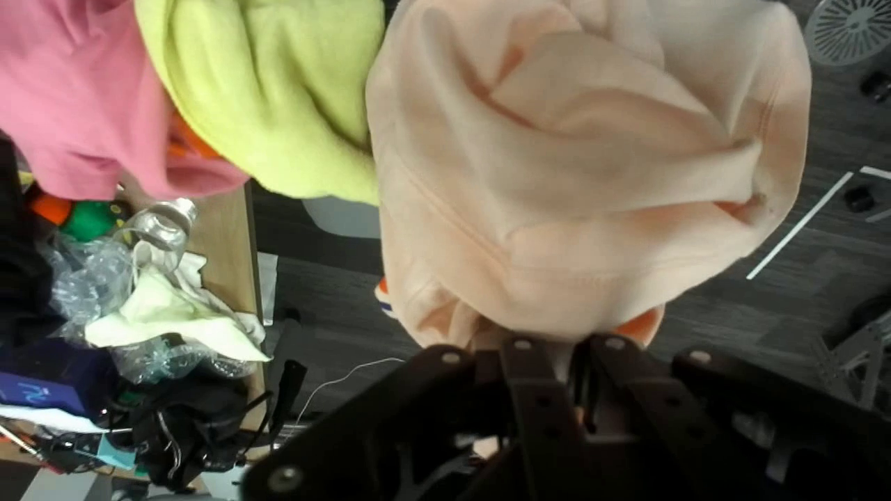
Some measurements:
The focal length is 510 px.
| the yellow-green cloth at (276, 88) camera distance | 10.3 inches |
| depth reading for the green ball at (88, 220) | 32.2 inches |
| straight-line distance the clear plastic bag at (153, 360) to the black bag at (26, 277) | 12.9 inches |
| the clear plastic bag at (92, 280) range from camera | 32.9 inches |
